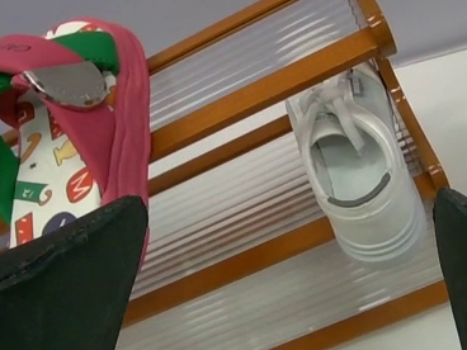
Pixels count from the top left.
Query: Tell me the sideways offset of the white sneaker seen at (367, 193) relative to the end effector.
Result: Something like 0.047 m right.
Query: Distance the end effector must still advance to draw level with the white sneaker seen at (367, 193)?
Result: 0.108 m ahead.
